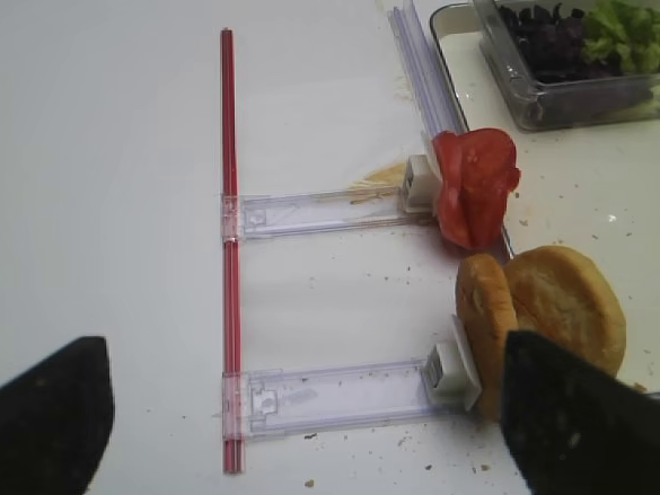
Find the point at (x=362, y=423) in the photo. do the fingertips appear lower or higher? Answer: Higher
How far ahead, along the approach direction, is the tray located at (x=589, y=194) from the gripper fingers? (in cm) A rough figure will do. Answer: 29 cm
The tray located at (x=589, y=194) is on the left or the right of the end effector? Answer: Right
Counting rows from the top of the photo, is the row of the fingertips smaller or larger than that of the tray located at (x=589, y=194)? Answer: Larger
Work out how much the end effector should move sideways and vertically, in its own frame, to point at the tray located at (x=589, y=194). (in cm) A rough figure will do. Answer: Right 21 cm and down 4 cm
